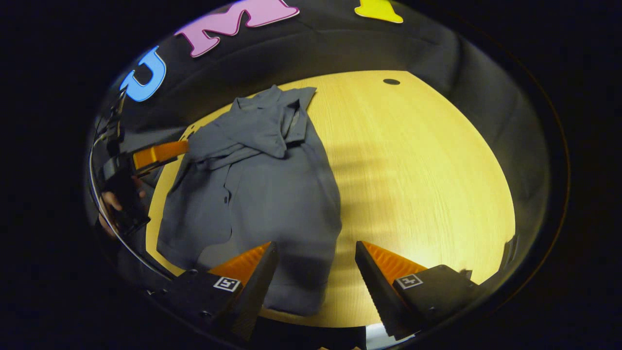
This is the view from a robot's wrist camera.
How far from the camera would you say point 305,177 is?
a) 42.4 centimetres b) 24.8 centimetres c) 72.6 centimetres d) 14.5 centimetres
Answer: b
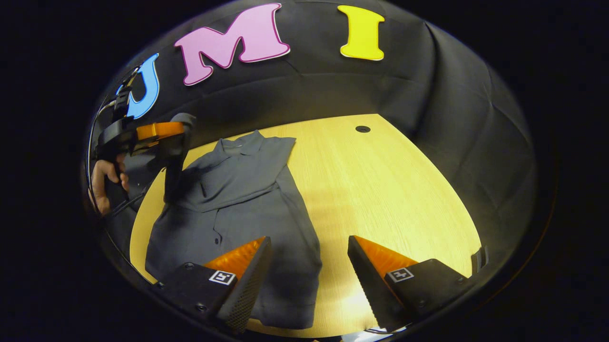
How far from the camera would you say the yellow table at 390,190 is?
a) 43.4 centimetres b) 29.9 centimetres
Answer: b
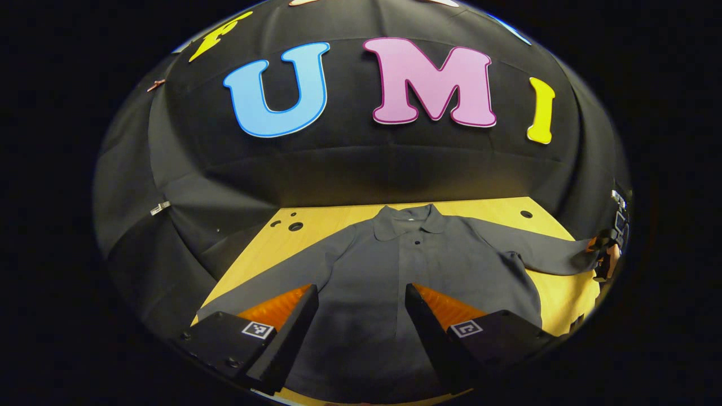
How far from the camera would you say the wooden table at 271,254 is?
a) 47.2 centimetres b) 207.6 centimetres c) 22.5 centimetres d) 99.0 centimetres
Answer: a
